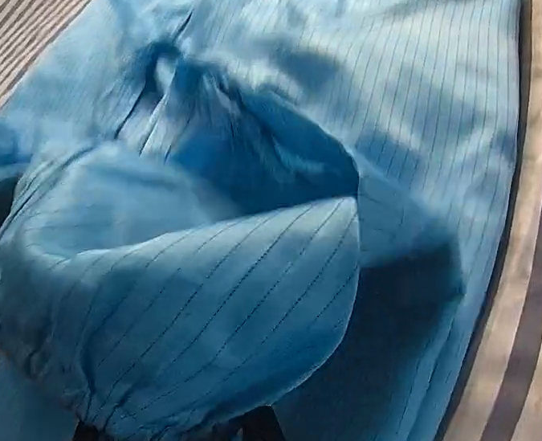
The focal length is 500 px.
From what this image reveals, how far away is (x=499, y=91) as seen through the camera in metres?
0.188

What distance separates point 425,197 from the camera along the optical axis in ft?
0.577

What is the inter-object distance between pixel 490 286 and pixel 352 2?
0.555 feet

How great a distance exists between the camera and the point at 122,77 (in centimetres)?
27.8

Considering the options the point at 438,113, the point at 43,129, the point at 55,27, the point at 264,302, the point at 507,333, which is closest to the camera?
the point at 264,302

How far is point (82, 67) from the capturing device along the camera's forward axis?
0.296 meters

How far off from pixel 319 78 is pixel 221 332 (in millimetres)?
163

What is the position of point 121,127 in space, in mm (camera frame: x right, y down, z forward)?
(-82, -53, 259)

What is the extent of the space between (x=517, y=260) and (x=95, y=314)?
0.462ft

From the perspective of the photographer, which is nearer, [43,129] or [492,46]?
[492,46]

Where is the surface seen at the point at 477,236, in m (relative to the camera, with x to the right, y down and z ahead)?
(0.074, 0.004, 0.161)

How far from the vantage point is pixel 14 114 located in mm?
291

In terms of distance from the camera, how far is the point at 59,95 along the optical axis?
0.945ft

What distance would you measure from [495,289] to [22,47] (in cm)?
42.9

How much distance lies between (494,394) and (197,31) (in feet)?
0.801

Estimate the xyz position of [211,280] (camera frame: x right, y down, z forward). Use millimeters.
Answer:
(-12, 12, 94)

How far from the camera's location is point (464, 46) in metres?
0.208

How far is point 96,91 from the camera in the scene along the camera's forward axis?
27.9 cm

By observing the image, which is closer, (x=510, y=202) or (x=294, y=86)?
(x=510, y=202)

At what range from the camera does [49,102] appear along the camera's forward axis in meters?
0.287

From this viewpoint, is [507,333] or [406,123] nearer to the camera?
[507,333]

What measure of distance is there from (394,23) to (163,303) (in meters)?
0.199

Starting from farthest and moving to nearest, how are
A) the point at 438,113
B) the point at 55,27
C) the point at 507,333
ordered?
1. the point at 55,27
2. the point at 438,113
3. the point at 507,333
